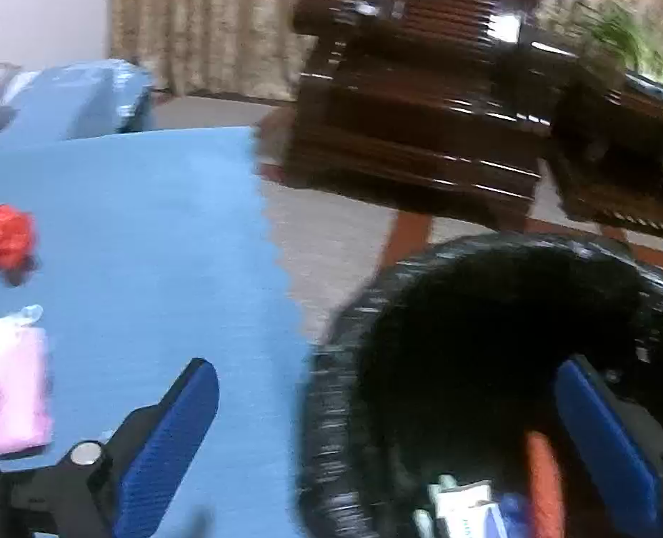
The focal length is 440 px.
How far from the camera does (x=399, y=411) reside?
33.1 centimetres

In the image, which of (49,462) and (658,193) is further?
(658,193)

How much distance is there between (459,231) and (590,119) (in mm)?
656

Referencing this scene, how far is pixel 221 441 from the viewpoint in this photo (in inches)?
8.94

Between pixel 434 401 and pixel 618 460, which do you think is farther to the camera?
pixel 434 401

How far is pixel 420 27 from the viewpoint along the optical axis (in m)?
1.52

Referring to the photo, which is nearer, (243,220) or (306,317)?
(243,220)

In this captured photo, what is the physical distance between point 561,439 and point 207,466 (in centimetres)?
35.8

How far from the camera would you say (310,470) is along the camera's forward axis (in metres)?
0.19

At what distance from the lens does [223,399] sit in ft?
0.82

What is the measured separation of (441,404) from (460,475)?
4.46 inches

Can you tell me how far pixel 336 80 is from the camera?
1.22 m

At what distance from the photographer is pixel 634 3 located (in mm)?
1266

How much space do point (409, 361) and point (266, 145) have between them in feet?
4.92

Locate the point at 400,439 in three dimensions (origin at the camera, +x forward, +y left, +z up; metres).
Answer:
(0.344, -0.054, -0.143)

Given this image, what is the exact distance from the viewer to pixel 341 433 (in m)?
0.20

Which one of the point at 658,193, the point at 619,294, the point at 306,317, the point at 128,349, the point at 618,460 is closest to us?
the point at 618,460

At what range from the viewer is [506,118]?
3.625 feet

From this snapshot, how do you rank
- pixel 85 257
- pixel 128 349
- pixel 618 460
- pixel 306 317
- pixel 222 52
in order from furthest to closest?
1. pixel 222 52
2. pixel 306 317
3. pixel 85 257
4. pixel 128 349
5. pixel 618 460

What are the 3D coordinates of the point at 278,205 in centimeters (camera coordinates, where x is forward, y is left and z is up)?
(134.6, 16.5, 19.6)

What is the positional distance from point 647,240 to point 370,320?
1.52 metres

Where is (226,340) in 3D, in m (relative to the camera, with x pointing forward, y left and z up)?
(0.287, 0.071, -0.049)

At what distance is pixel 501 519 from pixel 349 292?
742 mm
